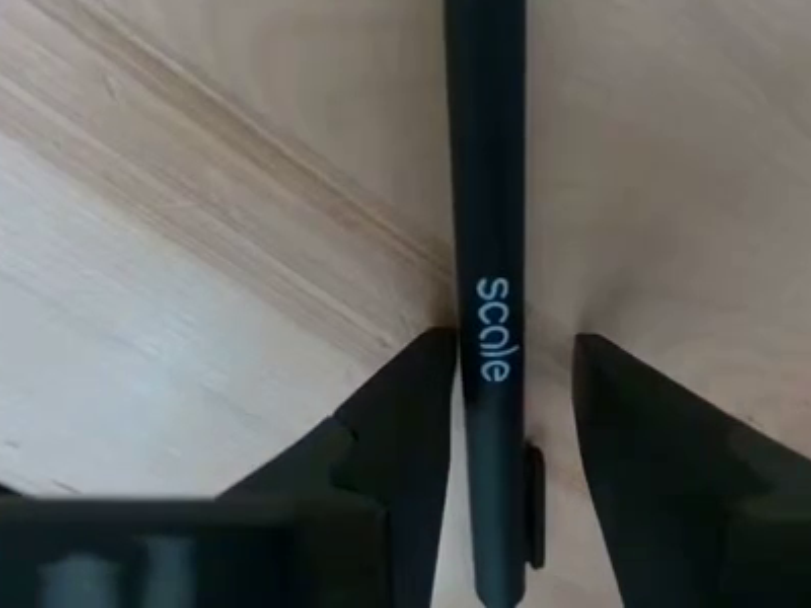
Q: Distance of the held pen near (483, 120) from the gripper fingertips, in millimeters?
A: 44
